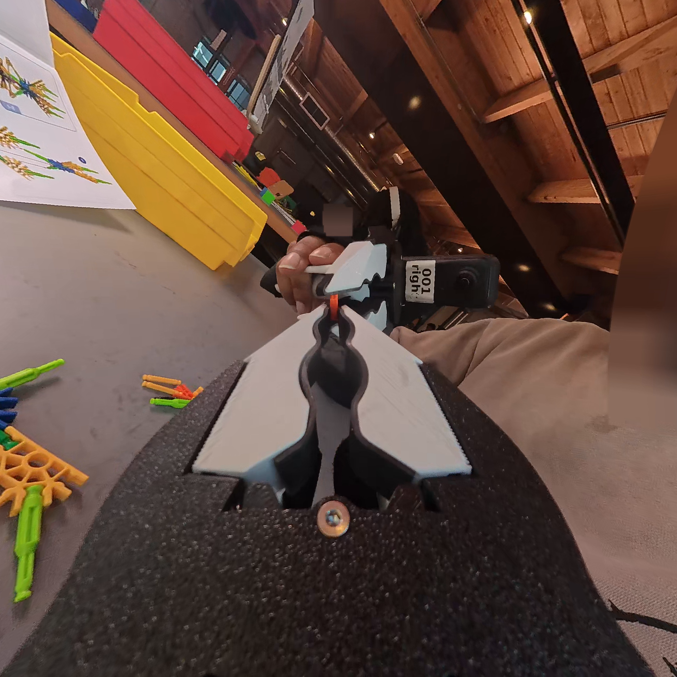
Operator: Judging by depth only, is the point at (83, 467) nearer to the viewer than the point at (191, 422)? (Y/N)
Robot: N.
Operator: I need to know which of the point at (665, 651) and the point at (266, 30) is farther from the camera.
Robot: The point at (266, 30).
Operator: How far does the camera sit from the point at (623, 10)?
Robot: 2.038 m.
Operator: The point at (10, 306) or the point at (226, 474): which one is farther away from the camera?
Robot: The point at (10, 306).
